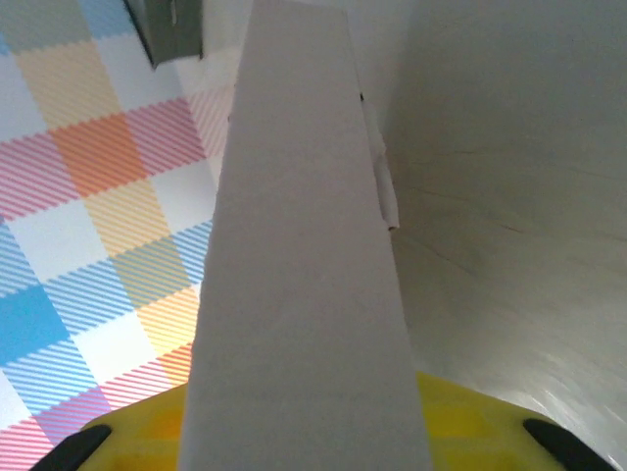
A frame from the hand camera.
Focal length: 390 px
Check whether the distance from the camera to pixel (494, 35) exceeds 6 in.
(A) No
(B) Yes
A
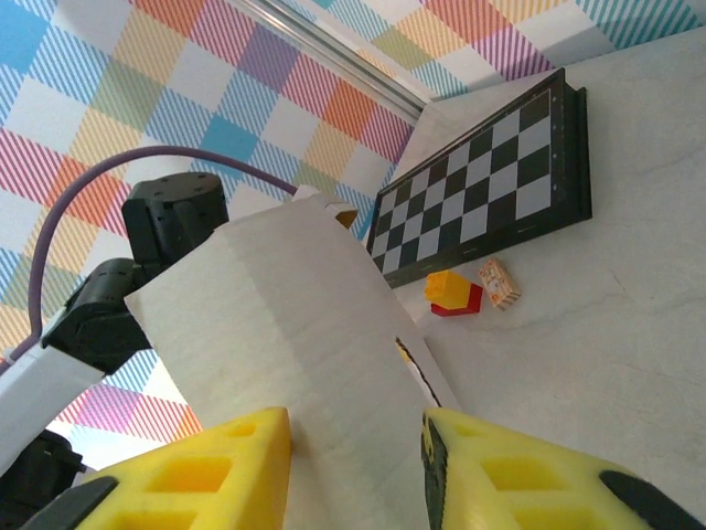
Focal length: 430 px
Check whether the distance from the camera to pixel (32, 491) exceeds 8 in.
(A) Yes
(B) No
A
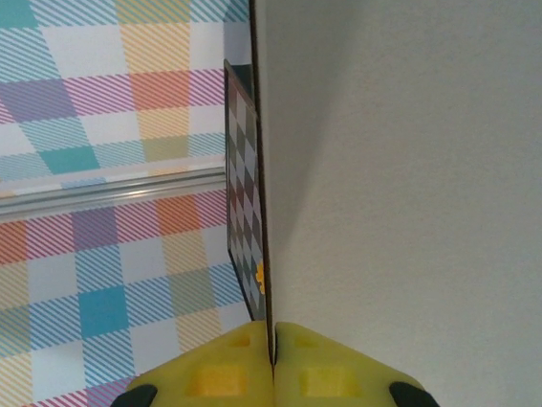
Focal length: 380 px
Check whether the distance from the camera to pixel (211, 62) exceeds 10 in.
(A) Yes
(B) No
A
